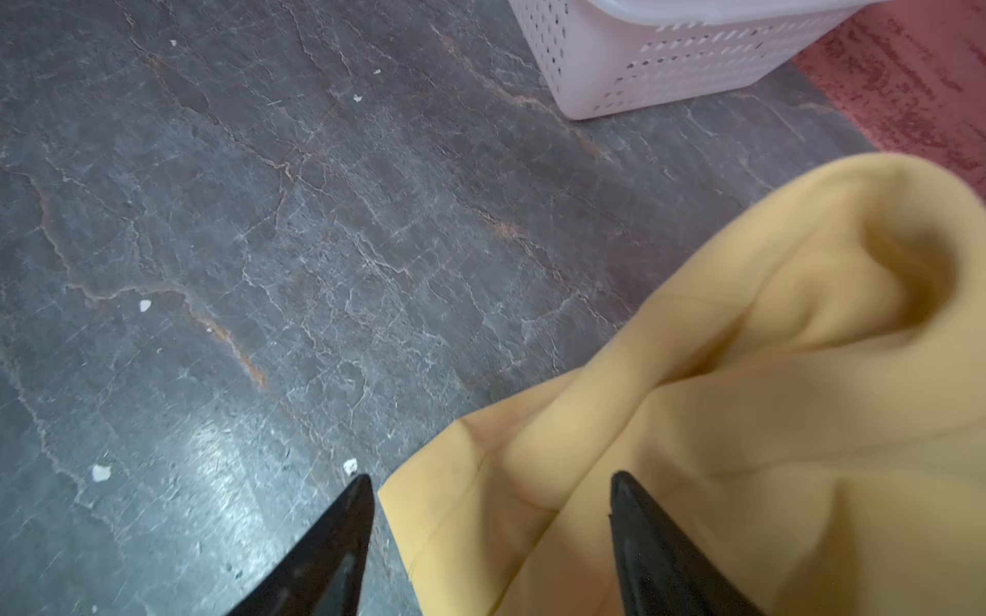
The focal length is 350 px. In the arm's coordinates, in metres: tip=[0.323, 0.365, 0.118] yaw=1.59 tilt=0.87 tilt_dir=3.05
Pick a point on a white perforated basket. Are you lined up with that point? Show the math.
White perforated basket: at (621, 54)
Where the gripper would land, going straight down: (469, 482)
Error right in the image ≈ 0.079 m
Error up in the image ≈ 0.213 m
Image right, in the arm's axes = (cos(yaw), sin(yaw)) = (cos(1.59), sin(1.59)) = (-0.019, 1.000)
Image up, in the arm's axes = (-sin(yaw), cos(yaw)) = (-1.000, -0.019)
Move = error right × image right + error up × image up = 0.079 × (-0.019, 1.000) + 0.213 × (-1.000, -0.019) = (-0.215, 0.075) m
New position = tip + move = (0.323, 0.365) + (-0.215, 0.075) = (0.108, 0.440) m
Distance to move = √((-0.215)² + 0.075²) = 0.228 m
Lined up (within 0.02 m)? 0.228 ≥ 0.02, so no
